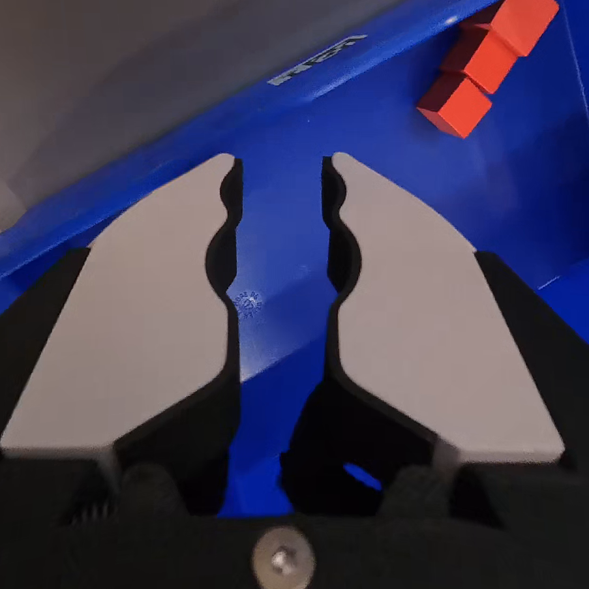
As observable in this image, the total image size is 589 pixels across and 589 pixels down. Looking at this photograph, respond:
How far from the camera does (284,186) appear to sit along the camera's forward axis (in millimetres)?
241

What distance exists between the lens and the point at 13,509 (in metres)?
0.062

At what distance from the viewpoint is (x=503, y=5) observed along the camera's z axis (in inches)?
7.93

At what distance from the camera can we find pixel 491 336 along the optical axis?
0.081 metres

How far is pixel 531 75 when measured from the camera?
0.250m

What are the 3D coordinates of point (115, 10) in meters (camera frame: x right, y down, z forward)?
(-0.069, -0.112, 0.186)

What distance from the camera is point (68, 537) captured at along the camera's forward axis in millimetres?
56

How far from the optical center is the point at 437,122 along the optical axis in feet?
0.779

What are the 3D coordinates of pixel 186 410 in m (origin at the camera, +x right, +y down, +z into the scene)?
(-0.014, 0.014, 0.071)

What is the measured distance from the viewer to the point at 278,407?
0.300 m

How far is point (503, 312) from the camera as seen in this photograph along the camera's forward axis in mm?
85
